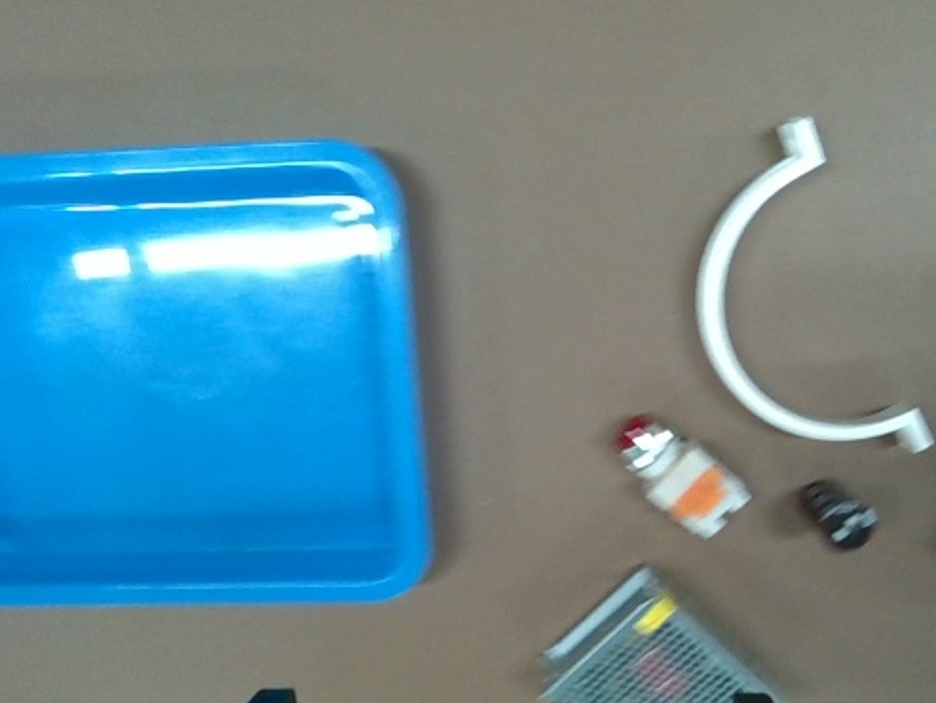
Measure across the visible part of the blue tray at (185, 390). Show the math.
True span ≈ 26.4 cm
Edge pixels: (185, 149), (189, 602)
Apparent span = √((189 - 185)² + (602 - 149)²) = 453 px
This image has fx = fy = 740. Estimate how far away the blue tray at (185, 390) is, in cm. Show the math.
Depth = focal length × true span / apparent span = 740 × 26.4 / 453 = 43.1 cm
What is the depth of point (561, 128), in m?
0.41
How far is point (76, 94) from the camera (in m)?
0.41
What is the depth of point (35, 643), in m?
0.50
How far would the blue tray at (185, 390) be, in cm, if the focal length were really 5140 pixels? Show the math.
Depth = focal length × true span / apparent span = 5140 × 26.4 / 453 = 299.5 cm
